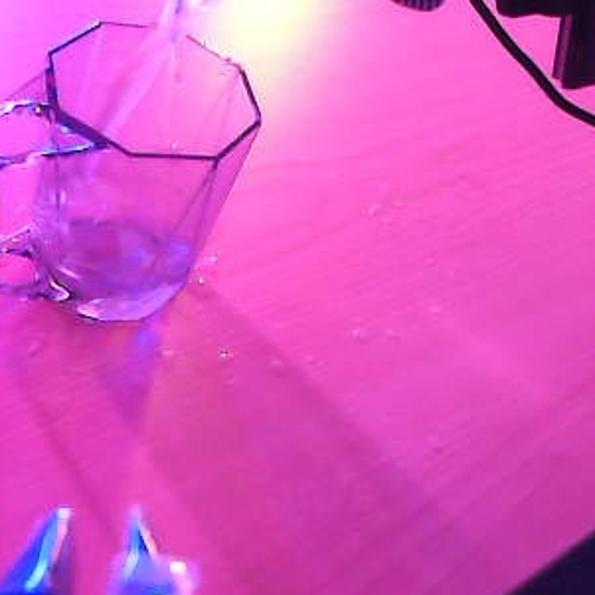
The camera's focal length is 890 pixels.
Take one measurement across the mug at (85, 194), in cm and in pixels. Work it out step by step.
True span ≈ 12.0 cm
Edges: (37, 294), (163, 32)
Apparent span = √((163 − 37)² + (294 − 32)²) = 291 px
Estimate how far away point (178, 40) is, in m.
0.367
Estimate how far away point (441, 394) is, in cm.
39.5
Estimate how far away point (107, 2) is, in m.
0.562
